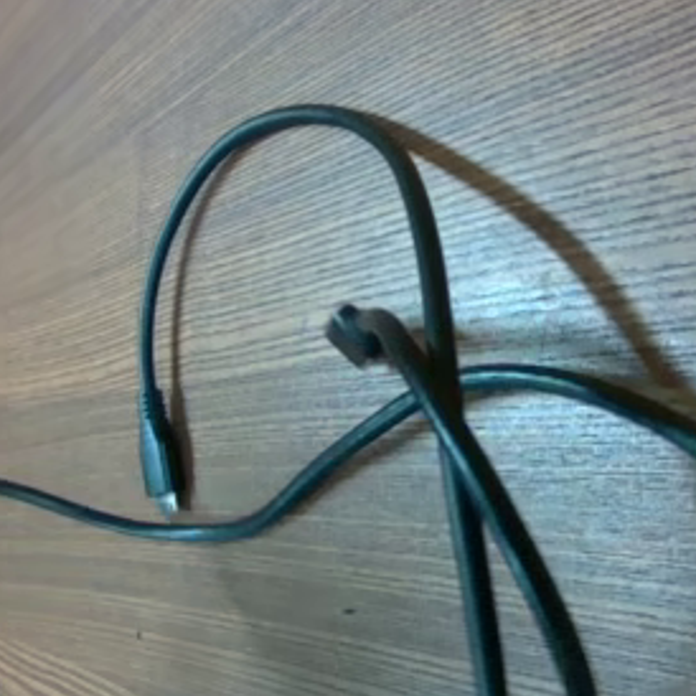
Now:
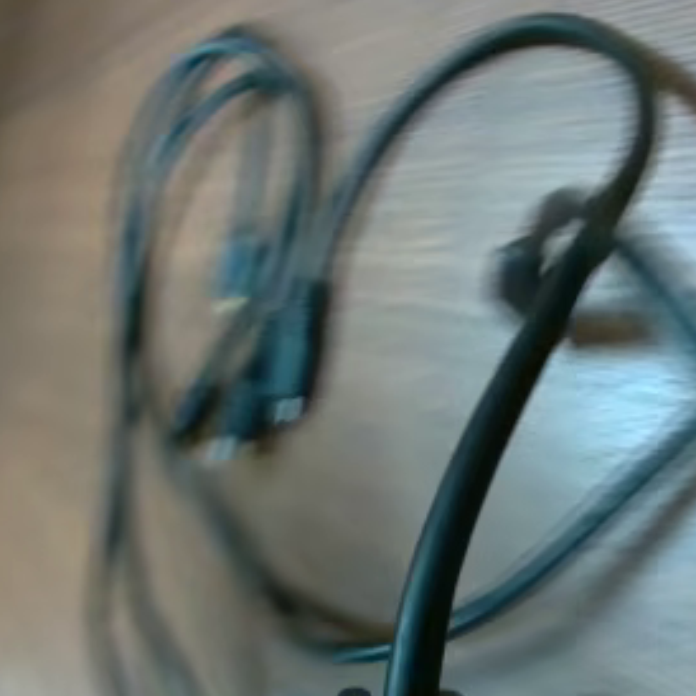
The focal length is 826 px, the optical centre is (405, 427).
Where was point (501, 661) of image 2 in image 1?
[303, 610]
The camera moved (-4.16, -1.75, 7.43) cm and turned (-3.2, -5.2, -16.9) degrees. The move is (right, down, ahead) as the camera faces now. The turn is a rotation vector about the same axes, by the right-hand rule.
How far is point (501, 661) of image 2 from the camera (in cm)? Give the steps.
Match in image 1: (303, 610)
Lens distortion: small
Corrected for the turn = (303, 610) rotated by (3.2, 5.2, 16.9) degrees = (337, 535)
Shift in x = 337 - 501 = -164 px
Pixels from centre = 337 - 405 = -68 px
Depth = (focal length * move right - pixels from centre * move ahead) / shift = (826 * (-4.16) - (-68) * 7.43) / (-164) = (-3436.16 - (-505.24)) / (-164) = -2930.92 / (-164) = 17.9 cm
